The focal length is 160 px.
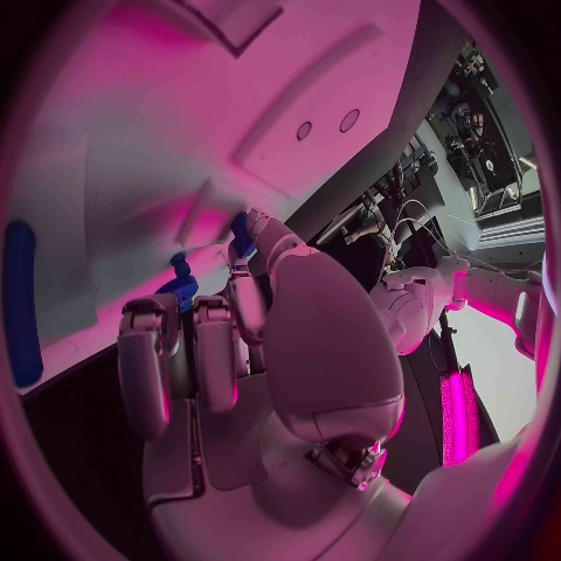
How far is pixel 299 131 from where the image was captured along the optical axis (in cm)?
8.3

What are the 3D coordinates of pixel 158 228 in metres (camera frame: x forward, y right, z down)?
(0.080, -0.074, -0.026)

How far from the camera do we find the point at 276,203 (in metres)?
0.159

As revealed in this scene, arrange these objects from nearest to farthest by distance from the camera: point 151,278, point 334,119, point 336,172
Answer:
point 334,119 → point 151,278 → point 336,172

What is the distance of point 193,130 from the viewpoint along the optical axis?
0.051 m

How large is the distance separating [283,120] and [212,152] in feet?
0.135

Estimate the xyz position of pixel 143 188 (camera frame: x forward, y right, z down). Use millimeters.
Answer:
(52, -62, -34)

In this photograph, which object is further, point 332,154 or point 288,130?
point 332,154

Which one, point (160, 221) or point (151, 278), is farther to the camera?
point (151, 278)

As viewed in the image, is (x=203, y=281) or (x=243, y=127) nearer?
(x=243, y=127)

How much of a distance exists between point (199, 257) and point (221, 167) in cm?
9.2

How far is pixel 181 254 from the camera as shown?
0.398ft

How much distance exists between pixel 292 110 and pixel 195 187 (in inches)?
2.55

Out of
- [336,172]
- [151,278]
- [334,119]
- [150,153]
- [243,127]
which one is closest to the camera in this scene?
[150,153]

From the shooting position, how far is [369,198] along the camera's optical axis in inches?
41.29

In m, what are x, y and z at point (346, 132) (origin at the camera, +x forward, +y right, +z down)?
(0.110, 0.063, -0.107)

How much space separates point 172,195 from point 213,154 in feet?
0.093

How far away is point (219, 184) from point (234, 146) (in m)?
0.021

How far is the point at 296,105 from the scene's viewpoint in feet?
0.212

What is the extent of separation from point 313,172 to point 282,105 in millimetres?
92

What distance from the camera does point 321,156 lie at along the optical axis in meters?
0.126

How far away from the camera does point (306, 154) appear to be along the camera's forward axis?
11.2cm

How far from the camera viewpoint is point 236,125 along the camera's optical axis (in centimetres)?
6.3
